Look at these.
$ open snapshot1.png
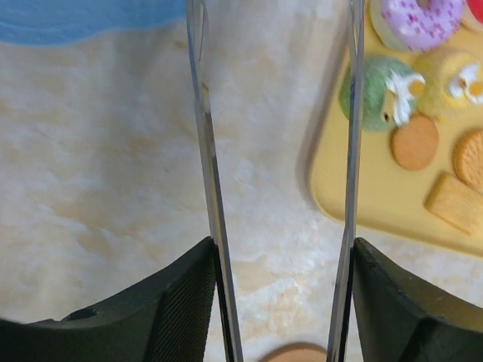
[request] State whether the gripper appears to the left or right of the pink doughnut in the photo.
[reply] Left.
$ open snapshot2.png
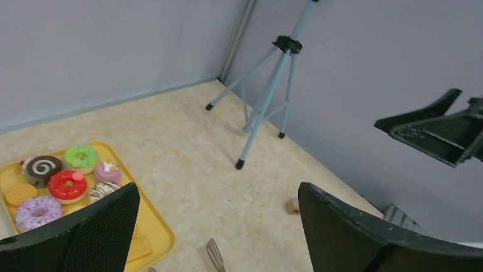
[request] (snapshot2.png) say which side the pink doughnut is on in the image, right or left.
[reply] Left.
